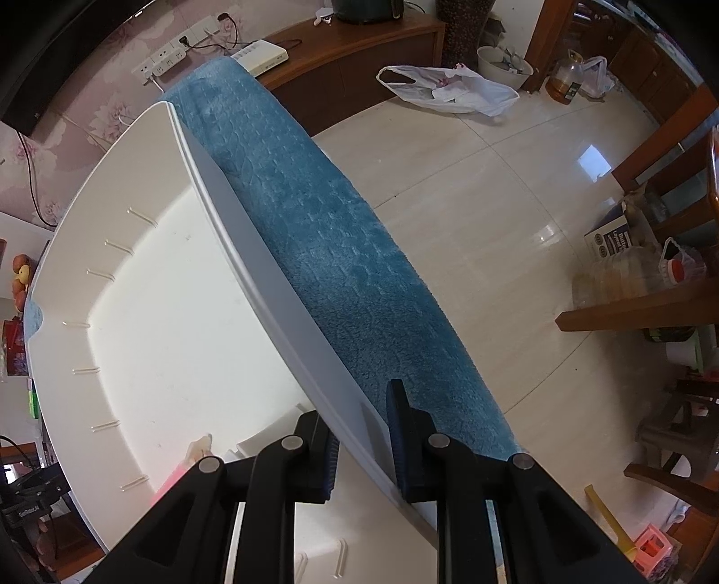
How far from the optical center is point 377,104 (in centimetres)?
87.3

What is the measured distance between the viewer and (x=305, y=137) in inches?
6.38

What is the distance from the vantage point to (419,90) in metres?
0.790

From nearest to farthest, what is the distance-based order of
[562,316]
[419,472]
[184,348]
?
[419,472]
[184,348]
[562,316]

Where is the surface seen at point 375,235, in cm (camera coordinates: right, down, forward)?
(0.7, -4.6, 15.1)

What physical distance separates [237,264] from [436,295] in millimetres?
761

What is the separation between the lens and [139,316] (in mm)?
174

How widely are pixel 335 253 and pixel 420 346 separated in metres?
0.068

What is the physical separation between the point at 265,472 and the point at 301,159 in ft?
0.569

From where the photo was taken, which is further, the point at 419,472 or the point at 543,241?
the point at 543,241

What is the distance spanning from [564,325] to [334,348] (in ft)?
2.868

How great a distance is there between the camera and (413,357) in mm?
141

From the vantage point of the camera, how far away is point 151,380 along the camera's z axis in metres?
0.168

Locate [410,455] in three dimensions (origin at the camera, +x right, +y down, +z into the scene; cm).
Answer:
(1.4, 4.2, 7.6)

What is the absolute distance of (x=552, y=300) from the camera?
757 millimetres

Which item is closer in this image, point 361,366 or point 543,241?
point 361,366

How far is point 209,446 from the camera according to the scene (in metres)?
0.156
